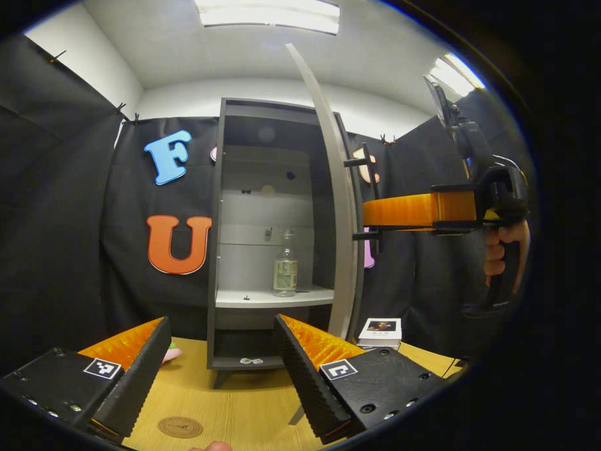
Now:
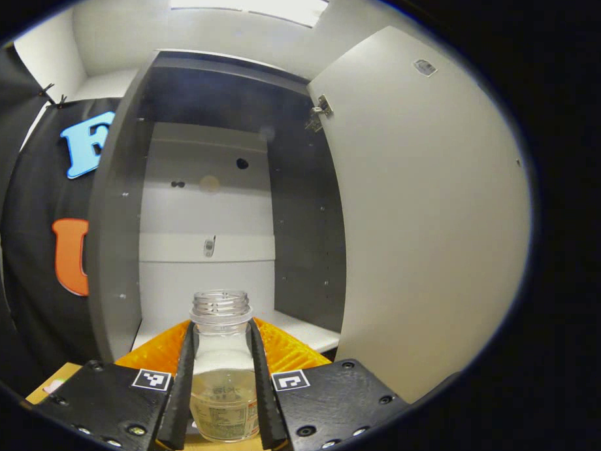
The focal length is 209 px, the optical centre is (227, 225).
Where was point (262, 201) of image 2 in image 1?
[305, 203]
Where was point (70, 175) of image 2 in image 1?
[158, 182]
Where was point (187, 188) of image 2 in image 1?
[252, 194]
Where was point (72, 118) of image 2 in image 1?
[150, 134]
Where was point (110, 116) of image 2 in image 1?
[186, 135]
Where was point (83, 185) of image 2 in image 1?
[170, 189]
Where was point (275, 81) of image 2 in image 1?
[307, 120]
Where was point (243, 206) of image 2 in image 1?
[292, 207]
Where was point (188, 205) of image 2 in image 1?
[254, 206]
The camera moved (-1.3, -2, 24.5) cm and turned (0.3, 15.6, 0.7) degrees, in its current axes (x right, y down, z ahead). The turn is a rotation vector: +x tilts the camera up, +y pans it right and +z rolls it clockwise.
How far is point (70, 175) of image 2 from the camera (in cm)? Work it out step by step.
In image 1: (158, 182)
Lens distortion: too large to triangulate
Depth by eye ≈ 58.5 cm
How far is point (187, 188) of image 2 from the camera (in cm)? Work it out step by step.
In image 1: (252, 194)
Lens distortion: too large to triangulate
Depth by eye ≈ 49.9 cm
